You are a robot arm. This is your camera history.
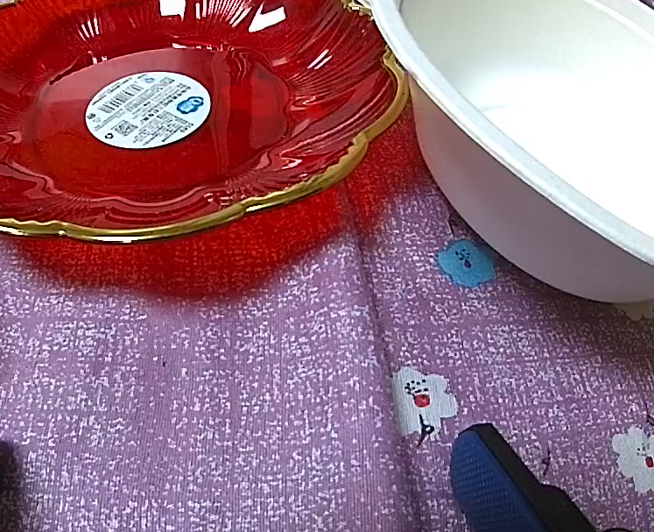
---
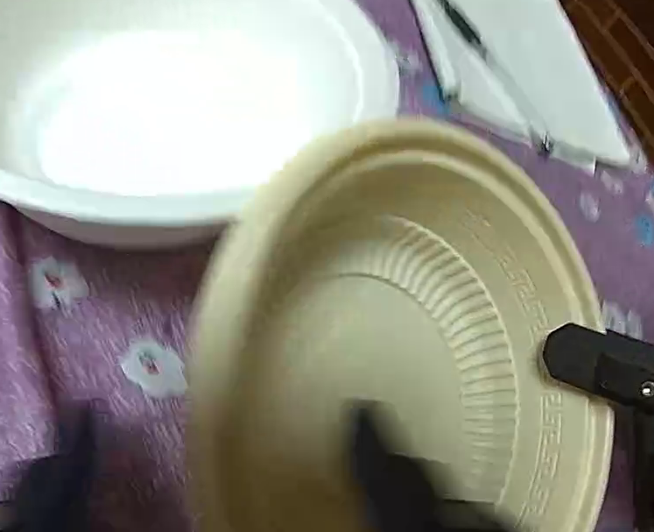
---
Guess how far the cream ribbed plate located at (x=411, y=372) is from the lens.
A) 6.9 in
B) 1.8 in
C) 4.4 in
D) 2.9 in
A
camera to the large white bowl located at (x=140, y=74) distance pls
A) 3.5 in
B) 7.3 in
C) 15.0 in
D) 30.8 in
B
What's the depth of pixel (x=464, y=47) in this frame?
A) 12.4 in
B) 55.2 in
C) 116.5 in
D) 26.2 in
A
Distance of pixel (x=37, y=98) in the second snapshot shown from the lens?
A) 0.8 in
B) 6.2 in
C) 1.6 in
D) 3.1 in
B
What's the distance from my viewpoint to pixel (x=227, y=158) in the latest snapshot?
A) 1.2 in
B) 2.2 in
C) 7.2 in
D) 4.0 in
C
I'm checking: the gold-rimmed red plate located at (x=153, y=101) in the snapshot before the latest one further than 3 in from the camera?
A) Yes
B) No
A
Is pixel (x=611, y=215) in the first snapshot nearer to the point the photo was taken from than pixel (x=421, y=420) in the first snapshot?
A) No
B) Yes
B
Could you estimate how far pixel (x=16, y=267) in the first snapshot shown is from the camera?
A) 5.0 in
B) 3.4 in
A
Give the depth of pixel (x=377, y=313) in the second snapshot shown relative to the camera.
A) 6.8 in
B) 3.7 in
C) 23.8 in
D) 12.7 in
A
